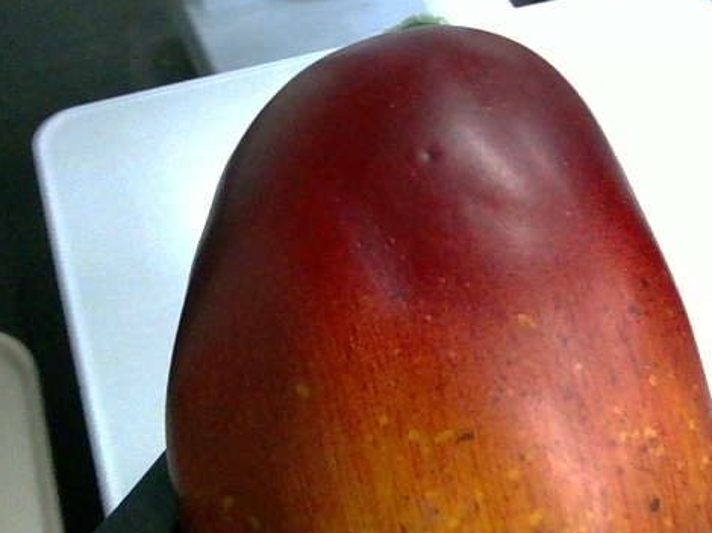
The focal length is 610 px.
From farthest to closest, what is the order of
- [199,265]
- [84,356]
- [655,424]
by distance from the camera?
[84,356], [199,265], [655,424]

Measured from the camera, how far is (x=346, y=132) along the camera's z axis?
0.071 m

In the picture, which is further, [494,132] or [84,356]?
[84,356]

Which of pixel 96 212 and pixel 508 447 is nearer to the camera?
pixel 508 447

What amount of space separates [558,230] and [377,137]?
0.89 inches

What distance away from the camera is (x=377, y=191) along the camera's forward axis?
66mm

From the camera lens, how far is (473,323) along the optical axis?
0.060 m

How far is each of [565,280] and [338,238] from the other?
0.024 metres

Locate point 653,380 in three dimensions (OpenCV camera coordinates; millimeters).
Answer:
(28, 11, 57)

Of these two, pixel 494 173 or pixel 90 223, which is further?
pixel 90 223

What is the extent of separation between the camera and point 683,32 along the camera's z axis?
31.9cm

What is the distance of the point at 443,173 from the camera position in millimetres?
65

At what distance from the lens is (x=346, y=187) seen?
67mm

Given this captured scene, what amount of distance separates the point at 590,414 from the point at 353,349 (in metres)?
0.023

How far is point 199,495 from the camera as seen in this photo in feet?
0.209

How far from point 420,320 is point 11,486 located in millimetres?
267

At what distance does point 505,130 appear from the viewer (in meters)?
0.068

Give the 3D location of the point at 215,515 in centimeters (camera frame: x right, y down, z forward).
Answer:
(-1.4, 2.5, 6.2)

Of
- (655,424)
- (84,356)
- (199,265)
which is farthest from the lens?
(84,356)

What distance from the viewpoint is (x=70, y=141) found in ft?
0.882

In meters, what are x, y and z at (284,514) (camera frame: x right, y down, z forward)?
(-0.007, 0.025, 0.062)

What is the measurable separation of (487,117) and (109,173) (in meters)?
0.228

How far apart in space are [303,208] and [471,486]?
0.034 m
